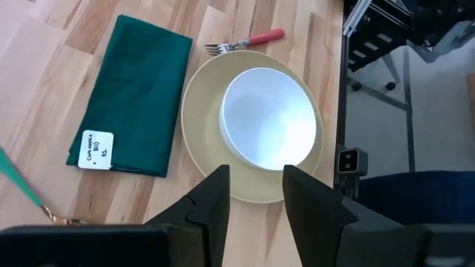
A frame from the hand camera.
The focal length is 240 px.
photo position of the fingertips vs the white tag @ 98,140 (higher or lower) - Lower
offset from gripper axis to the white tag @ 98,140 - Left: 7.6 inches / down: 2.2 inches
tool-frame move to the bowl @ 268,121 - Right: 1.6 inches / down: 2.5 inches / forward: 12.1 inches
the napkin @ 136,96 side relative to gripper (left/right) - Left
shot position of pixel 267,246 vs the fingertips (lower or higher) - Lower
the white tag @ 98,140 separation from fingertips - 10.9 inches
